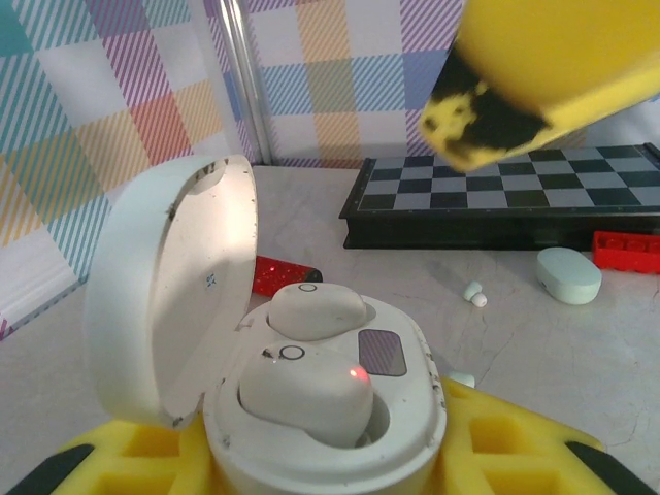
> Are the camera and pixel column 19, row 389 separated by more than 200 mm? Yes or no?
yes
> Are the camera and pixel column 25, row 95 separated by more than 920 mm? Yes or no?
no
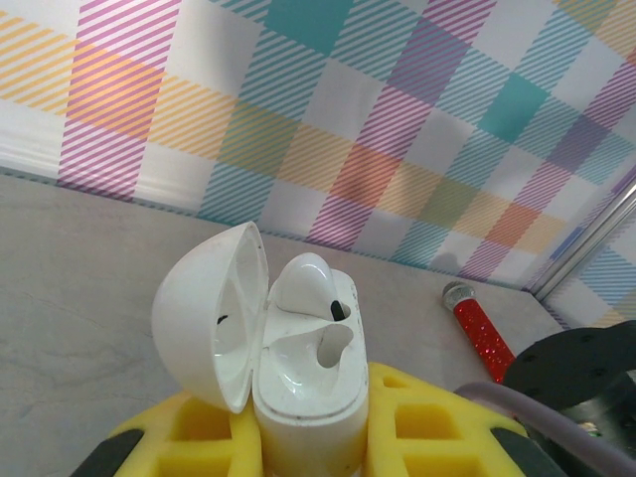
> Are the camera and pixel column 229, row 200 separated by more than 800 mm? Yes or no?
no
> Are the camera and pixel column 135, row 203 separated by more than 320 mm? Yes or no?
yes
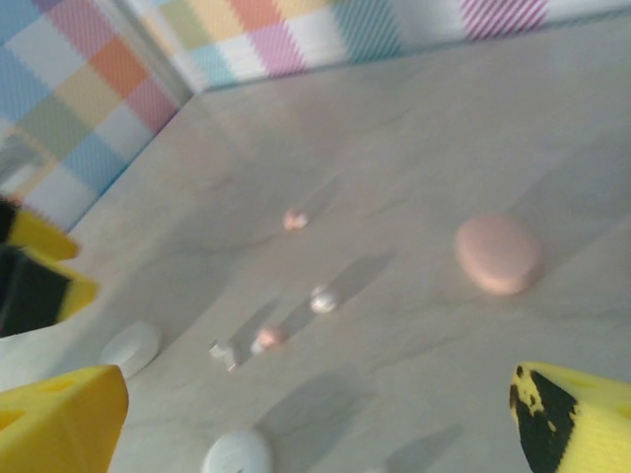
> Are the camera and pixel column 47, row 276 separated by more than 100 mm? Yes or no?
yes
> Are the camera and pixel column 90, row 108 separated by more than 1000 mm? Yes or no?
no
